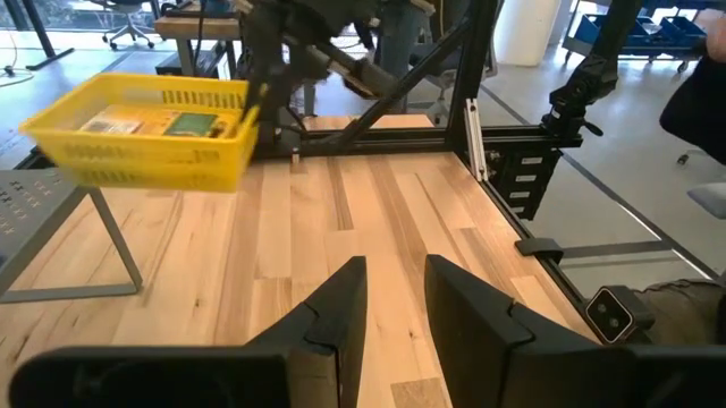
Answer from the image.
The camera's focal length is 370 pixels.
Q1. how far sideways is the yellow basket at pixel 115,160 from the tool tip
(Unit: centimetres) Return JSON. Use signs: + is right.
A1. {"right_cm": -19.1}

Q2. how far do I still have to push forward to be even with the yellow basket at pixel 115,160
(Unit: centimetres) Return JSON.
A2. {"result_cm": 16.0}

